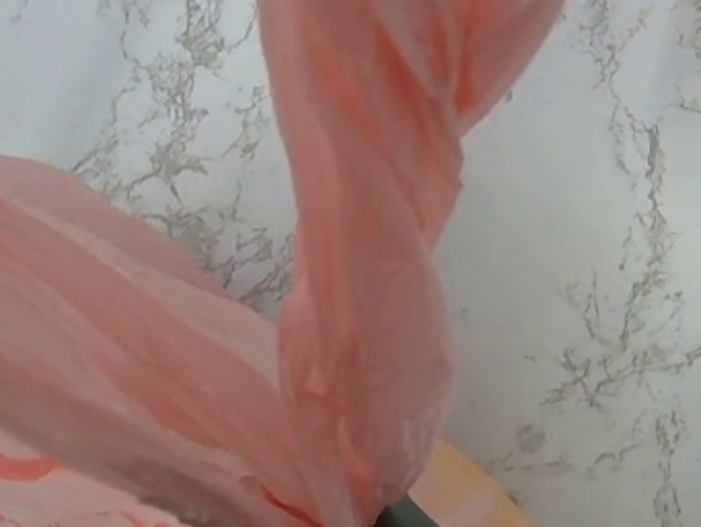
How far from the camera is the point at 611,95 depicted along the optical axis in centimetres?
40.6

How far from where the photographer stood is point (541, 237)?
0.391 m

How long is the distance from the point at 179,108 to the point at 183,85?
14 mm

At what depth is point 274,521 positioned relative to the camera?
0.096 m

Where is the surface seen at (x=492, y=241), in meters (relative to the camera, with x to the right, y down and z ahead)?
(0.069, -0.010, 0.394)

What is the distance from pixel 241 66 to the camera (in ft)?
1.470

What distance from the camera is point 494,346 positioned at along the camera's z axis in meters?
0.379

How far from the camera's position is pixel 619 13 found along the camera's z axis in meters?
0.419

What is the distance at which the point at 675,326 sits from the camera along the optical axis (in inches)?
14.45

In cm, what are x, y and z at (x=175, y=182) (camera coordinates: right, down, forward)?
(-9.3, -4.2, 43.4)

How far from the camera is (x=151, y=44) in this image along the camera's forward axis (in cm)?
46.2

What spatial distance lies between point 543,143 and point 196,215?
18.1 centimetres

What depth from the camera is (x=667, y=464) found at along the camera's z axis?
35.0 centimetres

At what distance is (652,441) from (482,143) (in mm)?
166

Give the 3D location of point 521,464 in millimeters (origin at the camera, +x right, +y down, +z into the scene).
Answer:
(78, 92, 360)

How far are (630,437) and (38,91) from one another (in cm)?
36.8
